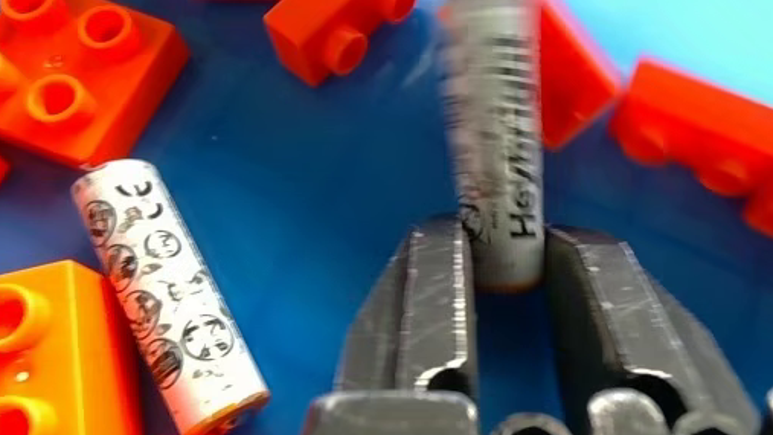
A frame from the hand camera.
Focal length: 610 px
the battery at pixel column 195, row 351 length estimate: 5 centimeters.
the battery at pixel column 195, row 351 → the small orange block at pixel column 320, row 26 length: 6 centimeters.
